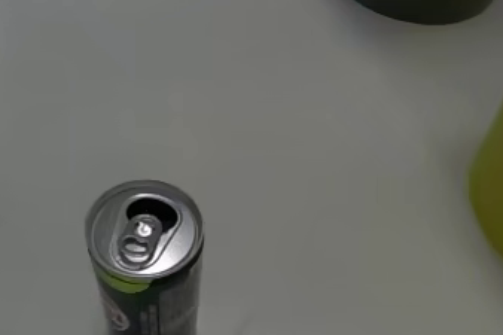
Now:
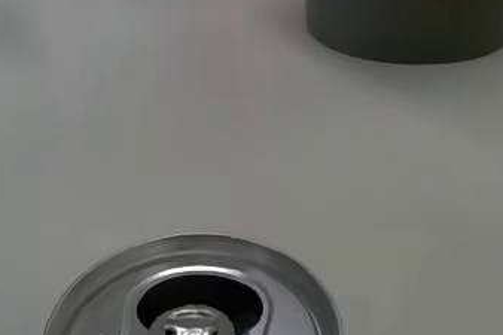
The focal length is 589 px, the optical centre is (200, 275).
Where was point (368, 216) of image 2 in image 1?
[305, 145]
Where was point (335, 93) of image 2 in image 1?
[326, 30]
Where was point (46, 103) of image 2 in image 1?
out of view
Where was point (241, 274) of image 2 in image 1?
[172, 202]
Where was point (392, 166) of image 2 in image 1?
[339, 108]
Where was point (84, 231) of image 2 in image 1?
[114, 114]
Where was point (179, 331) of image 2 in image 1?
[140, 224]
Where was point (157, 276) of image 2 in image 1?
[136, 196]
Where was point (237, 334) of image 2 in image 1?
[163, 229]
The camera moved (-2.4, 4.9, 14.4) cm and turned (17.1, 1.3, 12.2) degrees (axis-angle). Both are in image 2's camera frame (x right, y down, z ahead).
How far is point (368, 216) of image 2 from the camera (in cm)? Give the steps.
Same point in image 1: (305, 145)
Lens distortion: small
Corrected for the turn = (305, 145) rotated by (-17.1, -1.3, -12.2) degrees = (278, 305)
Parallax in x = 278 − 368 = -90 px
Pixels from centre = 278 − 200 = 78 px
Depth = (focal length × move right − pixels from centre × move ahead) / parallax = (589 × (-2.4) − 78 × 14.4) / (-90) = (-1413.6 − 1123.2) / (-90) = -2536.8 / (-90) = 28.2 cm
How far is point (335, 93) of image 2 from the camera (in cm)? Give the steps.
Same point in image 1: (326, 30)
Lens distortion: small
Corrected for the turn = (326, 30) rotated by (-17.1, -1.3, -12.2) degrees = (271, 200)
Parallax in y = 200 − 93 = 107 px
Pixels from centre = 200 − 275 = -75 px
Depth = (focal length × move down − pixels from centre × move ahead) / parallax = (589 × 4.9 − (-75) × 14.4) / 107 = (2886.1 − (-1080)) / 107 = 3966.1 / 107 = 37.1 cm
